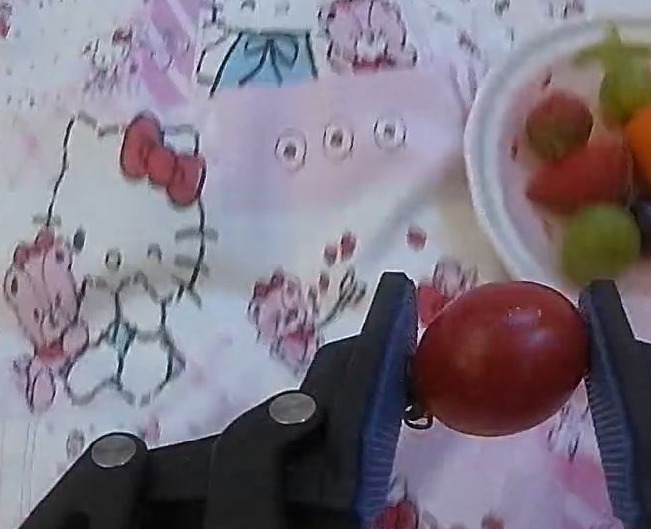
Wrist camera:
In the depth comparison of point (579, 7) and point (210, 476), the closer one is point (210, 476).
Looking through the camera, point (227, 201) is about 10.1 inches away.
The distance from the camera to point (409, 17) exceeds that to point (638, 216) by 2.4 inches.
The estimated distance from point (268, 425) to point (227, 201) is 7.1 inches.
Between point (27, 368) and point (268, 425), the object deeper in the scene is point (27, 368).
